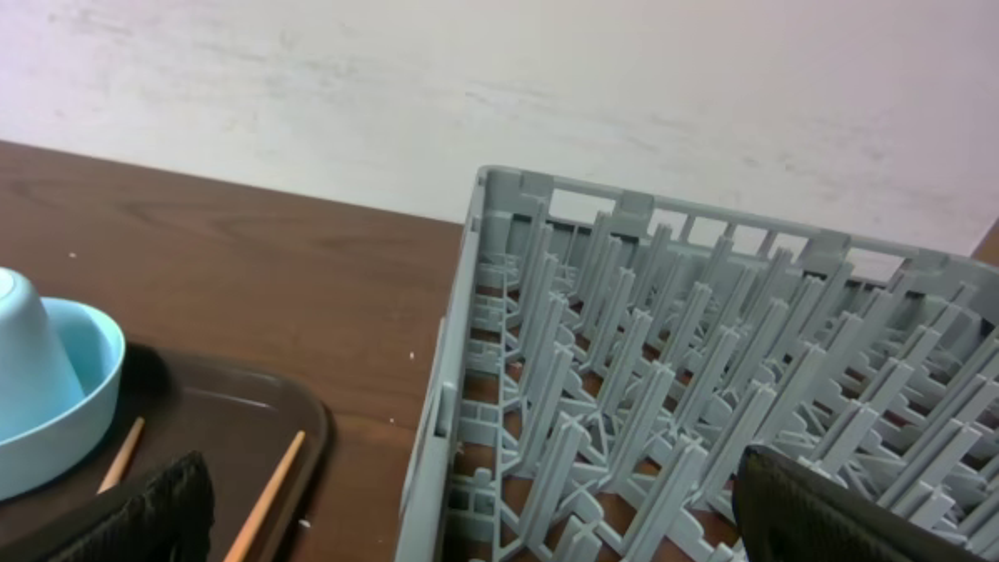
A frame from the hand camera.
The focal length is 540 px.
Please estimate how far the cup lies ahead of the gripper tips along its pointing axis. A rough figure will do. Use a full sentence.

Along the gripper's pointing direction, the cup lies ahead of the fingertips by 13 cm.

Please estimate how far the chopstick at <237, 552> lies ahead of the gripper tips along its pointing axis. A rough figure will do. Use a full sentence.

Along the gripper's pointing direction, the chopstick at <237, 552> lies ahead of the fingertips by 10 cm.

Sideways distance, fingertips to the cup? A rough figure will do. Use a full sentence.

Compared with the fingertips, the cup sits off to the side by 20 cm to the left.

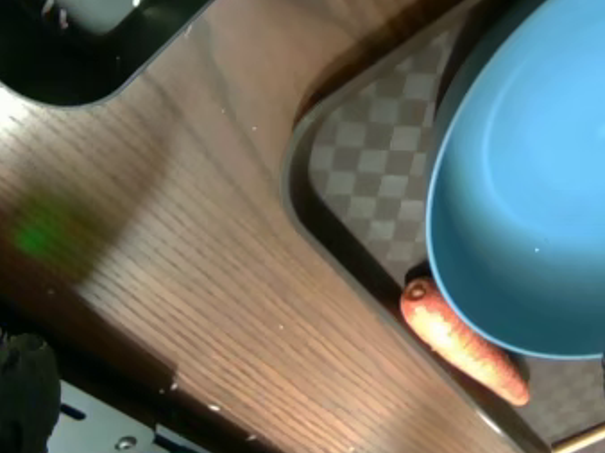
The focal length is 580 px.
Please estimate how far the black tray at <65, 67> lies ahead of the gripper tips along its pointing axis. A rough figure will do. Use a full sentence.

Along the gripper's pointing direction, the black tray at <65, 67> lies ahead of the fingertips by 12 cm.

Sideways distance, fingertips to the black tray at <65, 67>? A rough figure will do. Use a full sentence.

Compared with the fingertips, the black tray at <65, 67> sits off to the side by 9 cm to the left.

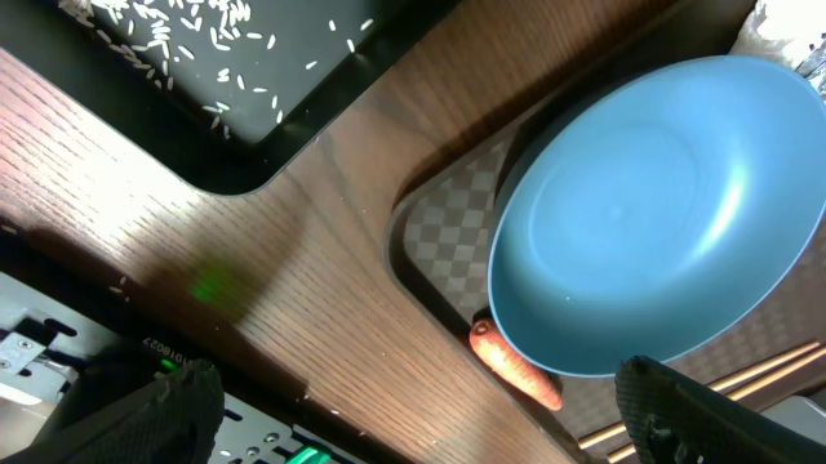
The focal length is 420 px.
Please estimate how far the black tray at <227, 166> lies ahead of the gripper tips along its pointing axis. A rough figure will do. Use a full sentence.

Along the gripper's pointing direction, the black tray at <227, 166> lies ahead of the fingertips by 12 cm.

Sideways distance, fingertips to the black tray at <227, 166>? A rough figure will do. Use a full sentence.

Compared with the fingertips, the black tray at <227, 166> sits off to the side by 9 cm to the left.

